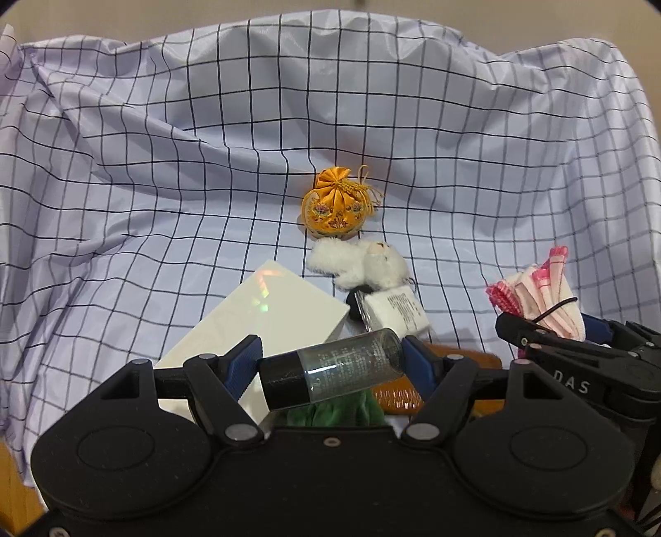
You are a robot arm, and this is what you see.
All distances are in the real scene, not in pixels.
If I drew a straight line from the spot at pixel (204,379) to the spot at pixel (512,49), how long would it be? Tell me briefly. ~500 mm
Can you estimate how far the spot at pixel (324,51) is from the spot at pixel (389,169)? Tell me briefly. Approximately 168 mm.
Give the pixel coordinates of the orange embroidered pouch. (336,210)
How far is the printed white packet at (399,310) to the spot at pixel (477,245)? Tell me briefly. Close to 216 mm.
